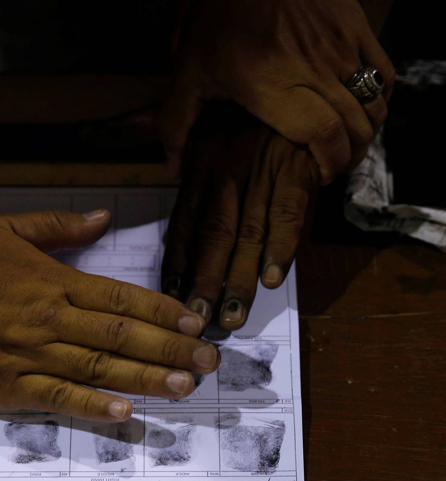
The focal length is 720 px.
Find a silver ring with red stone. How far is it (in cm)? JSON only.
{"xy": [366, 83], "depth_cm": 39.7}
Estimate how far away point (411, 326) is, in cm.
39.9
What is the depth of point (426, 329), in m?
0.40
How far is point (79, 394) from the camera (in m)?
0.35
